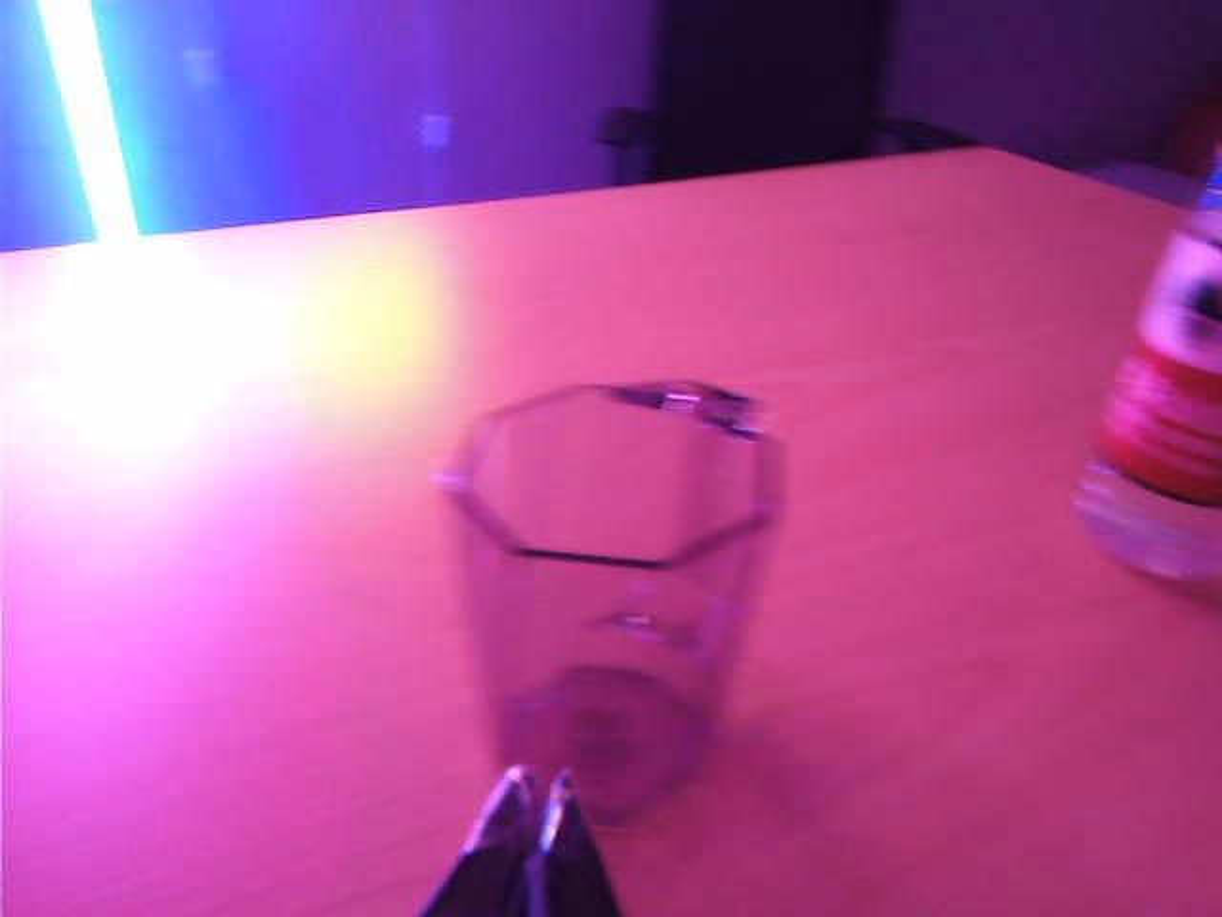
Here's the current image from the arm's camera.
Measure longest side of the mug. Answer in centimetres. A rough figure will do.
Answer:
12
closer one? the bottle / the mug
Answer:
mug
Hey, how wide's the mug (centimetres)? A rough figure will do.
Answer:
7
